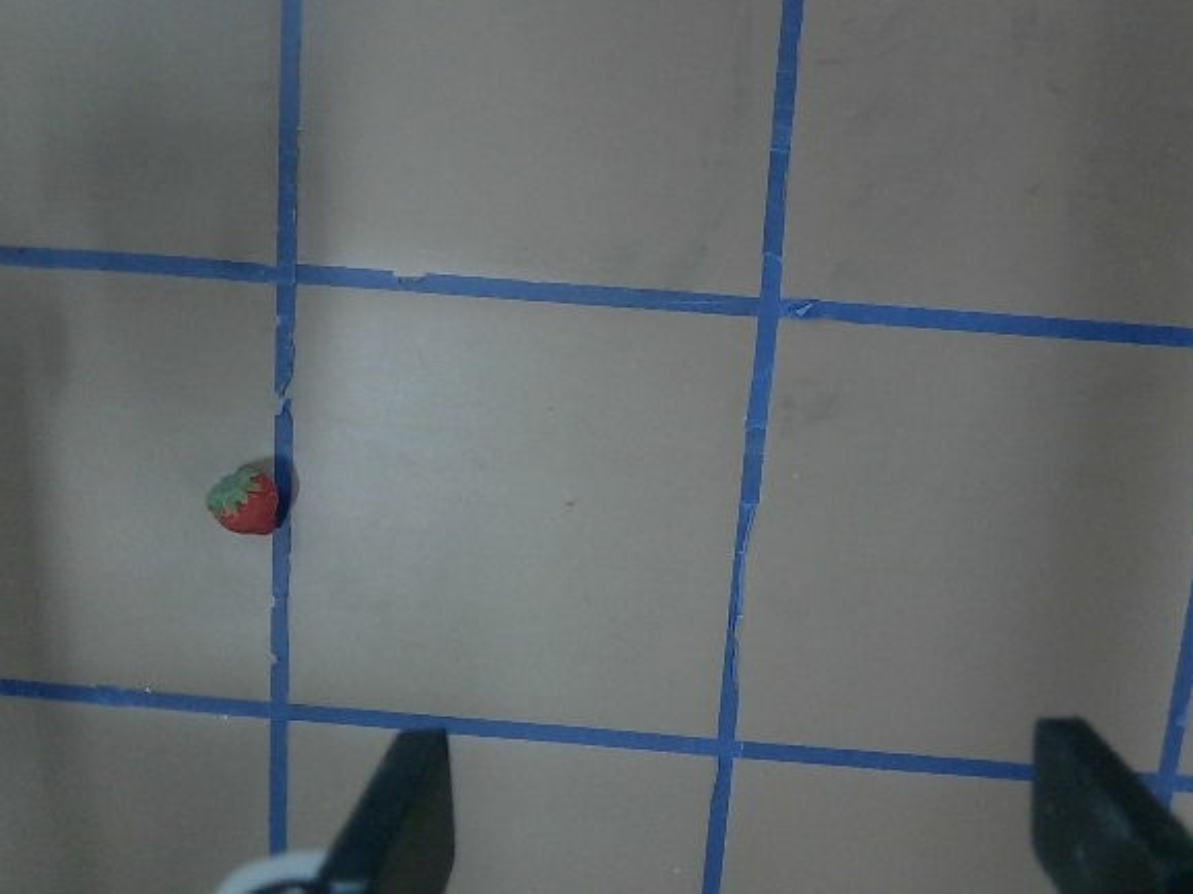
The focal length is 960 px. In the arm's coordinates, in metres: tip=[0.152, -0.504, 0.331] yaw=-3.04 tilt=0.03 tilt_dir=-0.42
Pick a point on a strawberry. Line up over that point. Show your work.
Strawberry: at (240, 500)
Where the gripper would land: (708, 454)
Gap right in the image: about -0.232 m
Gap up in the image: about -0.014 m
Image right, in the arm's axes = (cos(yaw), sin(yaw)) = (cos(-3.04), sin(-3.04)) = (-0.995, -0.101)
Image up, in the arm's axes = (-sin(yaw), cos(yaw)) = (0.101, -0.995)
Move = gap right * image right + gap up * image up = -0.232 * (-0.995, -0.101) + (-0.014) * (0.101, -0.995) = (0.229, 0.037) m
Goal = tip + move = (0.152, -0.504) + (0.229, 0.037) = (0.381, -0.467) m
Distance to move = sqrt(0.229^2 + 0.037^2) = 0.232 m
Lined up already (within 0.02 m)? 0.232 >= 0.02, so no
